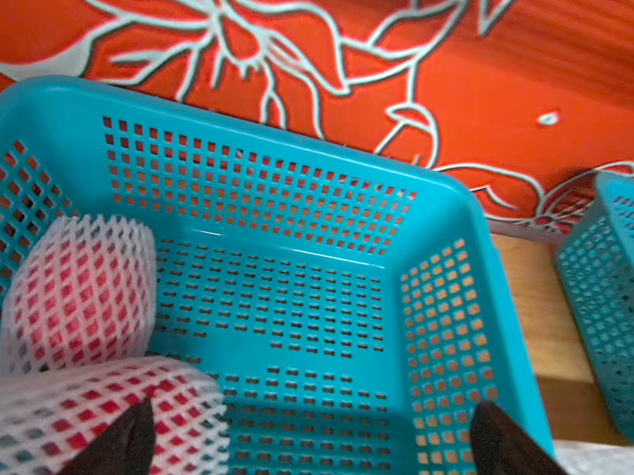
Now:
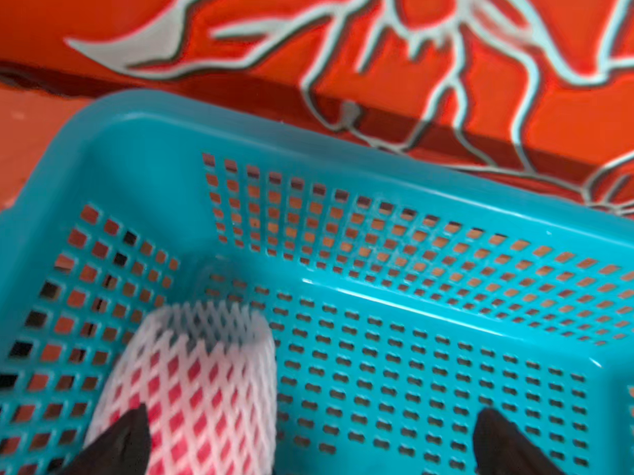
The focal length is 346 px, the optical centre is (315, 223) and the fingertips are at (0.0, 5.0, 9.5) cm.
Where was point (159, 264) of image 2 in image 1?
[64, 208]
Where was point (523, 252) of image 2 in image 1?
[321, 179]
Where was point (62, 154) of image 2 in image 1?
[4, 104]
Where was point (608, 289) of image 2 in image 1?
[372, 201]
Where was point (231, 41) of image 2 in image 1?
[124, 65]
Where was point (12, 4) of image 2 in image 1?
out of view
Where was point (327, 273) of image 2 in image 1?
[199, 220]
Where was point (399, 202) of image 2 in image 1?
[246, 148]
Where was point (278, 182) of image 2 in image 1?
[155, 136]
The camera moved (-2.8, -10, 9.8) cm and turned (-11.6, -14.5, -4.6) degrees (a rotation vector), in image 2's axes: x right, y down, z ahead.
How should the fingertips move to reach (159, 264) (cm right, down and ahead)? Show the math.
Match in image 1: (64, 208)
Lens distortion: small
Corrected for the turn = (64, 208) rotated by (11.6, 14.5, 4.6) degrees = (178, 128)
Shift in y = 128 - 264 = -136 px
Pixels from centre = 128 - 223 = -95 px
Depth = (focal length * move down - pixels from centre * move ahead) / shift = (346 * (-10) - (-95) * 9.8) / (-136) = (-3460 - (-931)) / (-136) = -2529 / (-136) = 18.6 cm
Right of the camera = (x - centre x) * depth / focal length = (159 - 315) * 18.6 / 346 = -8.4 cm
Down from the camera = (y - centre y) * depth / focal length = (264 - 223) * 18.6 / 346 = 2.2 cm
Offset = (right, down, depth) - fingertips = (-8.4, 2.2, 18.6) - (0.0, 5.0, 9.5) = (-8.4, -2.8, 9.1) cm
Would the fingertips close on that exact spot? no
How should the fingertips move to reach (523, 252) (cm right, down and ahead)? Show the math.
Match in image 1: (321, 179)
Lens distortion: small
Corrected for the turn = (321, 179) rotated by (11.6, 14.5, 4.6) degrees = (421, 106)
Shift in y = 106 - 252 = -146 px
Pixels from centre = 106 - 223 = -117 px
Depth = (focal length * move down - pixels from centre * move ahead) / shift = (346 * (-10) - (-117) * 9.8) / (-146) = (-3460 - (-1146.6)) / (-146) = -2313.4 / (-146) = 15.8 cm
Right of the camera = (x - centre x) * depth / focal length = (523 - 315) * 15.8 / 346 = 9.5 cm
Down from the camera = (y - centre y) * depth / focal length = (252 - 223) * 15.8 / 346 = 1.3 cm
Offset = (right, down, depth) - fingertips = (9.5, 1.3, 15.8) - (0.0, 5.0, 9.5) = (9.5, -3.7, 6.3) cm
Would the fingertips close on that exact spot? no
